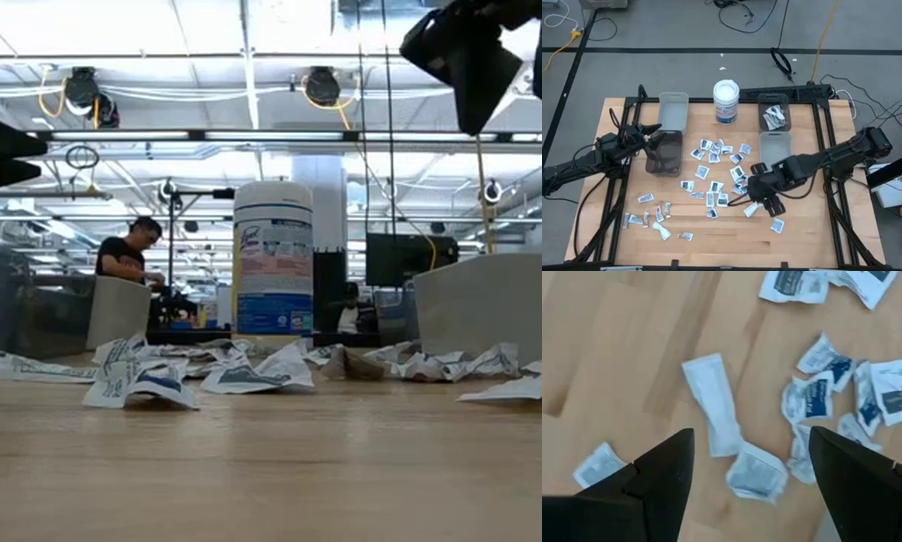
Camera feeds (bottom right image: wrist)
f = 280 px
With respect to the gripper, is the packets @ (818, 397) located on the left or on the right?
Right!

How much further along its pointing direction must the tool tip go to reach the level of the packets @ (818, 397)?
About 12.8 centimetres.

